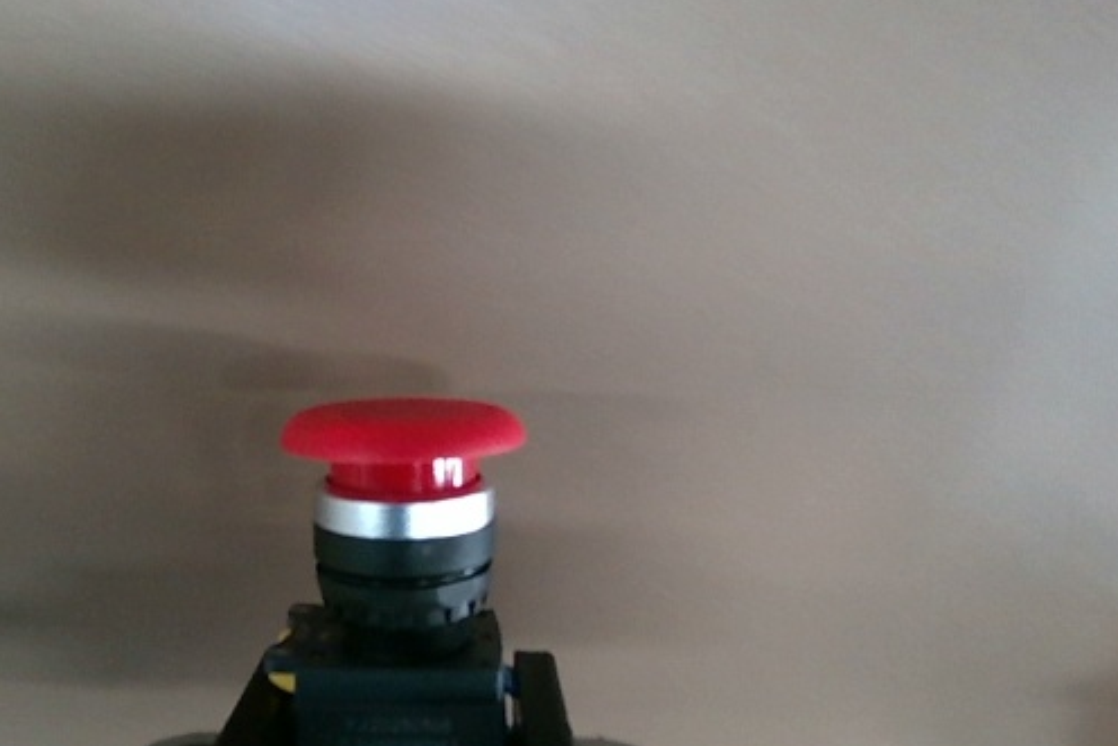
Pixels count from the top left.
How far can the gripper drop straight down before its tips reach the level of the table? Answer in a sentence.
To bring its tips level with the table, the hand must descend 3.1 centimetres.

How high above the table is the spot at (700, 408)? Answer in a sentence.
Measured up from the table, the spot at (700, 408) is at 0.0 centimetres.

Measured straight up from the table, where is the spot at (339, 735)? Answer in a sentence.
The spot at (339, 735) is 5.3 centimetres above the table.

